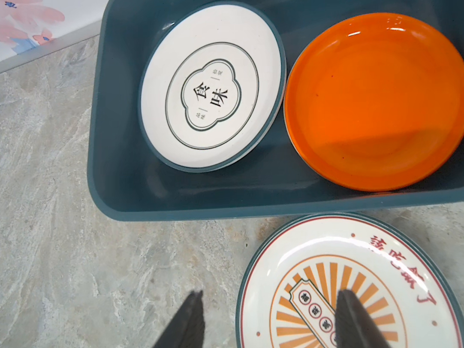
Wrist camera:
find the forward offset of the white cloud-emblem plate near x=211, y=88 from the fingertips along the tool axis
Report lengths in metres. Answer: ~0.247 metres
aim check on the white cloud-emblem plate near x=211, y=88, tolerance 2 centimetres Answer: no
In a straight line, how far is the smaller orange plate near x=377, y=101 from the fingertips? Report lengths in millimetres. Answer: ~211 millimetres
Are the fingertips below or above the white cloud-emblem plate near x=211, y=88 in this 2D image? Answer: below
